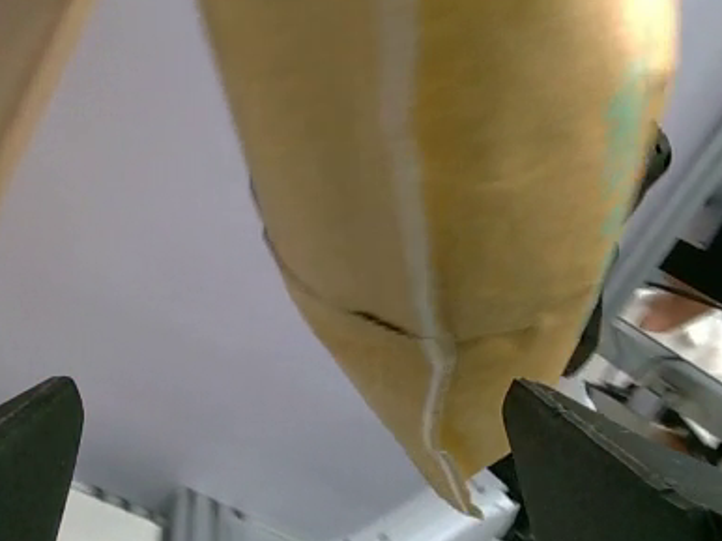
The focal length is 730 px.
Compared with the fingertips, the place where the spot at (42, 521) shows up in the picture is lower.
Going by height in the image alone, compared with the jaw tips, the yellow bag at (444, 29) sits higher.
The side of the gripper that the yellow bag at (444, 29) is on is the right.
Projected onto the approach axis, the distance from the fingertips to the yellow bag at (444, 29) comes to 20 millimeters.
